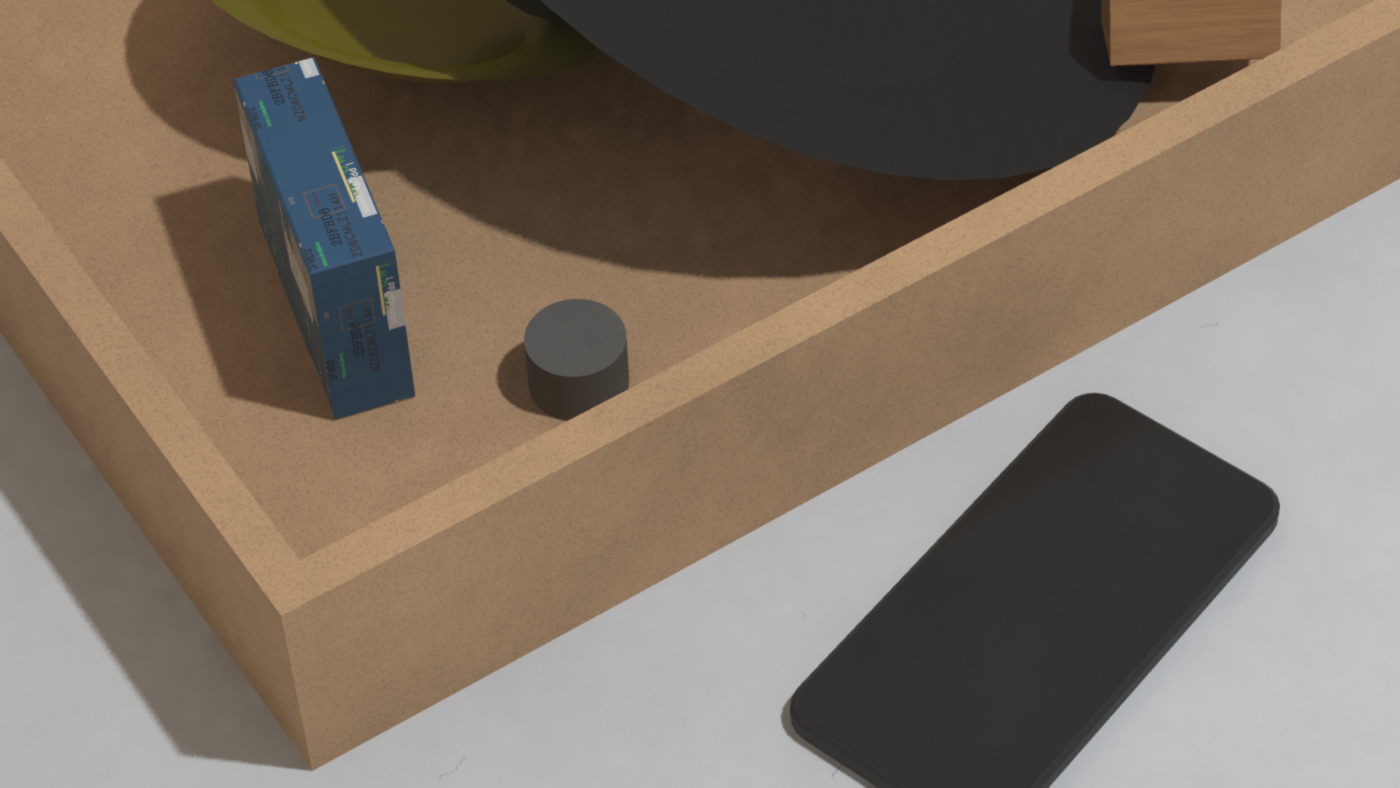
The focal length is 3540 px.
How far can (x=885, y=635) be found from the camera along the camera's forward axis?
1022 mm

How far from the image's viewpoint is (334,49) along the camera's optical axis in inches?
43.95

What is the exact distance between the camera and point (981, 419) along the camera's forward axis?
1.083m

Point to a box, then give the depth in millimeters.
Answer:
(325, 238), 1041 millimeters

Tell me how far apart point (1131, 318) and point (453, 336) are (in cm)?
21.1

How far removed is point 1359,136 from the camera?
1.110 meters

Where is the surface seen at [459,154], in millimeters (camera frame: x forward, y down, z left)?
(1156, -78, 78)

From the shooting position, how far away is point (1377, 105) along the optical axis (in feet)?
3.621

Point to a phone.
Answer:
(1037,607)

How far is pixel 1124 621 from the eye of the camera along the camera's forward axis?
1.023m

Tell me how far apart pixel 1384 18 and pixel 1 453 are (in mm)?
444

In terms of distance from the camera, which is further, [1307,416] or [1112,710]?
[1307,416]

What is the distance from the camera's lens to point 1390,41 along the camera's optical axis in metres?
1.083

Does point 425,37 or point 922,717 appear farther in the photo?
point 425,37

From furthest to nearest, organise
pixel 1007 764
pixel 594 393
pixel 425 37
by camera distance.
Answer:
1. pixel 425 37
2. pixel 594 393
3. pixel 1007 764

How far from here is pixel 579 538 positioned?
1.008m

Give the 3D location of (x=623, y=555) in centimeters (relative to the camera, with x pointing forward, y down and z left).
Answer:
(102.7, 4.7, 2.2)

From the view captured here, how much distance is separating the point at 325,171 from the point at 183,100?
135 millimetres

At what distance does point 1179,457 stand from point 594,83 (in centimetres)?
24.5
